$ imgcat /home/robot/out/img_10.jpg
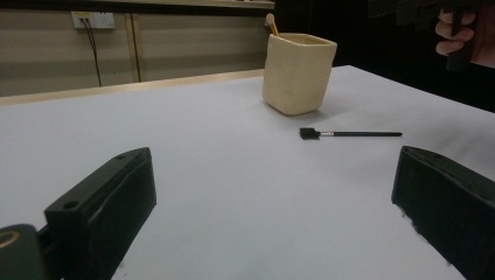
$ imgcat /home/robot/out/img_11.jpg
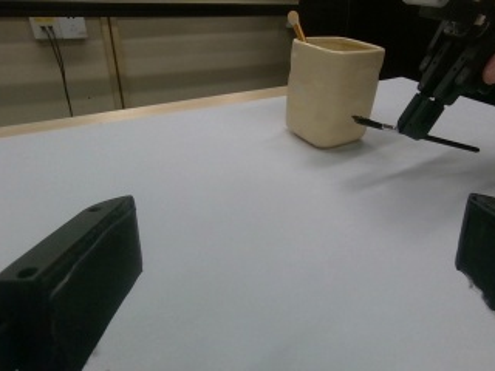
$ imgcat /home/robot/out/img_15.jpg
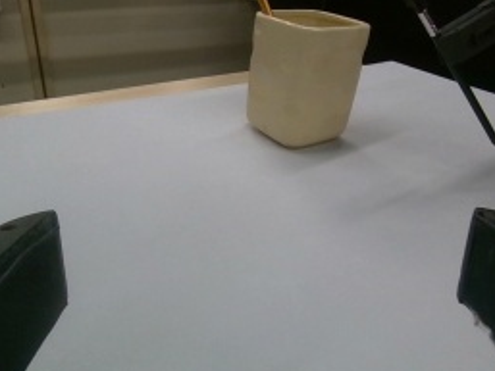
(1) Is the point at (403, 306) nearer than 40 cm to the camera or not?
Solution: Yes.
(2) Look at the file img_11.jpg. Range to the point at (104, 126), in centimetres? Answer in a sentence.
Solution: I'd estimate 42.2 cm.
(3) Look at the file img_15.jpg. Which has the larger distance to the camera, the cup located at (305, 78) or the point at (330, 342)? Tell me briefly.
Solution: The cup located at (305, 78), I'd say.
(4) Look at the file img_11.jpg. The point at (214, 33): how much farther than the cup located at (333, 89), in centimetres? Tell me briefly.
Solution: 124.9 cm, approximately.
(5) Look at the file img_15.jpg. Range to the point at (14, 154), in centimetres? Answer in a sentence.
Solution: It's 34.3 cm away.
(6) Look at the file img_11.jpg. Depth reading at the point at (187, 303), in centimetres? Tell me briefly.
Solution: Approximately 20.7 cm.
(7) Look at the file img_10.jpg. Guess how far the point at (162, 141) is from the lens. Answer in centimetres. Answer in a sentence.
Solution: The point at (162, 141) sits about 30.9 cm away.
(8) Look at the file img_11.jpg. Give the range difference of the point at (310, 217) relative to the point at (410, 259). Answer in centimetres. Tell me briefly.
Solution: Roughly 3.9 cm.
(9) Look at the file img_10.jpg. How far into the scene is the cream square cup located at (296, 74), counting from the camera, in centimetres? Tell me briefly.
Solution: Close to 35.9 cm.
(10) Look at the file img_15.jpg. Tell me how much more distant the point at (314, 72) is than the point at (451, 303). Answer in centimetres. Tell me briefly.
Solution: Roughly 11.0 cm.
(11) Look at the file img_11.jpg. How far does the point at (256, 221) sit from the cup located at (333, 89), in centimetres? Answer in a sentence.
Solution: My estimate is 17.0 cm.
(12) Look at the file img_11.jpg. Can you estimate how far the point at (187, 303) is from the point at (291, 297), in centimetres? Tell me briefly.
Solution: Close to 6.4 cm.
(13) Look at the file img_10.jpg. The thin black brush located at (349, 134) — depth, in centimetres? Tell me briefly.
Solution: Estimated at 36.4 cm.
